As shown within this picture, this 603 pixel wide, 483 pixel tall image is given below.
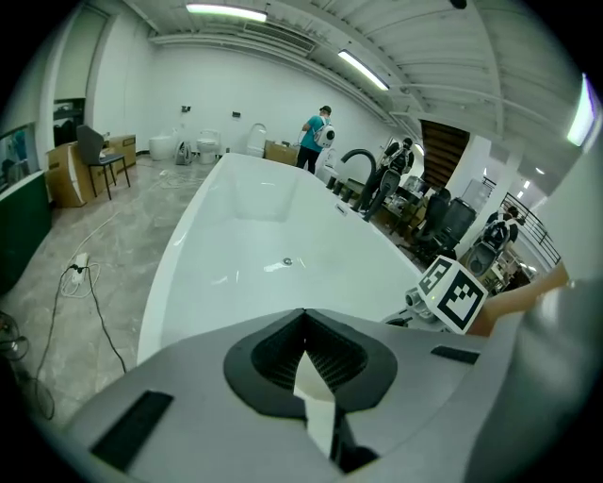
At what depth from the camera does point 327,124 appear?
214.0cm

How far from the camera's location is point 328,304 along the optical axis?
2.397 ft

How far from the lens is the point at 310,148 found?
93.45 inches

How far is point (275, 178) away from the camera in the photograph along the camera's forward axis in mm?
1144

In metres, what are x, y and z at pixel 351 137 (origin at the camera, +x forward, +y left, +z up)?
(3.314, -1.356, 2.872)

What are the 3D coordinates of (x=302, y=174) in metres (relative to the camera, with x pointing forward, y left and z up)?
(1.190, -0.002, 0.593)

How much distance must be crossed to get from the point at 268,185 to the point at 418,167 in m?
5.779

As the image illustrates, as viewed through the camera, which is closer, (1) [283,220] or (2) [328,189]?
(2) [328,189]

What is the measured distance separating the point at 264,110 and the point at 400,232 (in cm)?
392.4

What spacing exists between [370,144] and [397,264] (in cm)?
464.5

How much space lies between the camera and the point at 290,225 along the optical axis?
4.008 ft

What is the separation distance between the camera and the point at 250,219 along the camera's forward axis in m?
1.124

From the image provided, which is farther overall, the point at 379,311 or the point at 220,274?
the point at 220,274

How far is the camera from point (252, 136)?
8.091 ft

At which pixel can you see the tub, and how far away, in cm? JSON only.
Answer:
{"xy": [255, 237], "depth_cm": 98.4}

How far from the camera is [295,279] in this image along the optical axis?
0.820 m

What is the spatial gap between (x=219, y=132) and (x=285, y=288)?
339.3 cm

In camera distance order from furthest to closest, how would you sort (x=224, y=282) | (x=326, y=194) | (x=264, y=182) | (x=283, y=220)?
(x=283, y=220)
(x=264, y=182)
(x=326, y=194)
(x=224, y=282)
